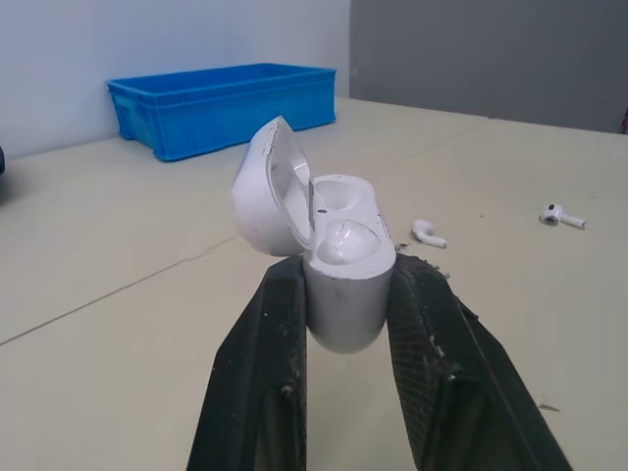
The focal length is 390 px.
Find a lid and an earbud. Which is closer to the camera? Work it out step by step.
Lid: pixel (271, 190), depth: about 8.0 cm
Earbud: pixel (422, 228), depth: about 28.8 cm
Compare the depths: 8.0 < 28.8
Closer: lid
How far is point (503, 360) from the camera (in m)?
0.06
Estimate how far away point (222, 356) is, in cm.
6.5
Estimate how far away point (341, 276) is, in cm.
7.8
